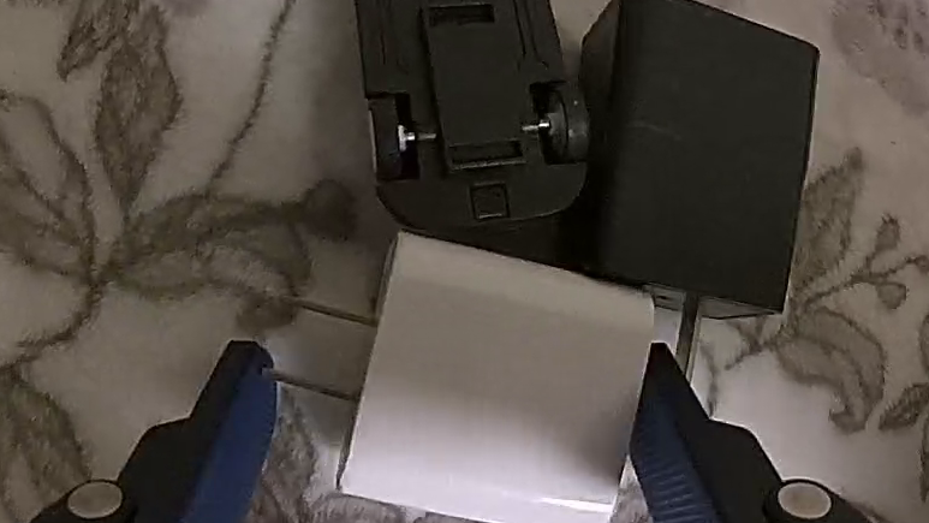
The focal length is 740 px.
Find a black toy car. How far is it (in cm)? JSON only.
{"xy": [481, 128], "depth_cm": 11.5}
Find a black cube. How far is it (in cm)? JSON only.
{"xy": [701, 100], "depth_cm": 11.8}
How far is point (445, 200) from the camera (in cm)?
11.4
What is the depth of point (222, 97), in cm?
13.6
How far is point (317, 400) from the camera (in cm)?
12.5
